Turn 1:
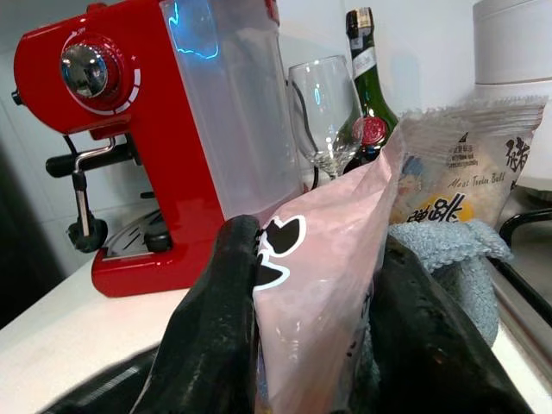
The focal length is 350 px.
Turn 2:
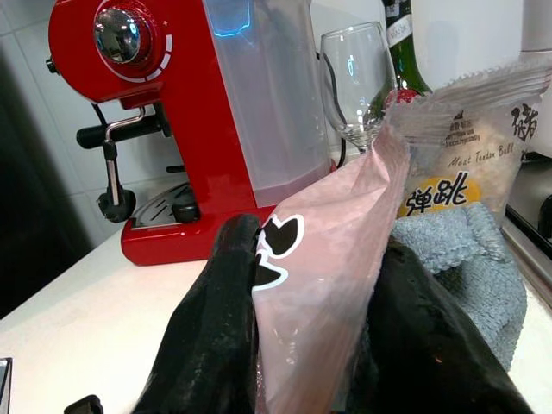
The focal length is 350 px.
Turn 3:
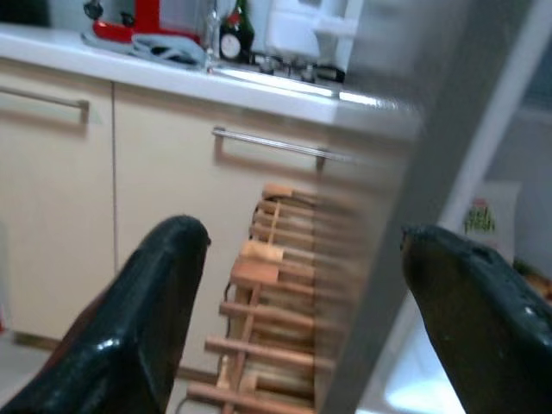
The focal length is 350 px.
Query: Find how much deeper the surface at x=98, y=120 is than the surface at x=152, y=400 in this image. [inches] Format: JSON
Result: {"result_in": 22.7}
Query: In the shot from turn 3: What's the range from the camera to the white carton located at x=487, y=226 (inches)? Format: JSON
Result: {"result_in": 12.3}
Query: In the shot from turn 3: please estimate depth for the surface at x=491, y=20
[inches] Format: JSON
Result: {"result_in": 4.7}
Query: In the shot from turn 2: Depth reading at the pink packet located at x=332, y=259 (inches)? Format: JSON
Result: {"result_in": 2.6}
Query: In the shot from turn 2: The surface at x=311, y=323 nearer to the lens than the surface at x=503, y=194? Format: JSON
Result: {"result": true}
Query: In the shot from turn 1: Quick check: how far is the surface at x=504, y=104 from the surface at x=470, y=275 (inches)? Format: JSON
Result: {"result_in": 1.8}
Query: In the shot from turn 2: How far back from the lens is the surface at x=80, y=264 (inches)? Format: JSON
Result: {"result_in": 17.5}
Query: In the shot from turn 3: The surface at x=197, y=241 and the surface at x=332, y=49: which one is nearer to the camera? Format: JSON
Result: {"result": "surface at x=197, y=241"}
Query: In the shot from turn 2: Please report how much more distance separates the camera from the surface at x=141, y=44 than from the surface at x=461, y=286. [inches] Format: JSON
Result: {"result_in": 8.4}
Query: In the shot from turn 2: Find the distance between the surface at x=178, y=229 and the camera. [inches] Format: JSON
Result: {"result_in": 15.1}
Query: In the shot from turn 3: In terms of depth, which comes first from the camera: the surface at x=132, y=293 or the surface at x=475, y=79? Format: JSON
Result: {"result": "surface at x=132, y=293"}
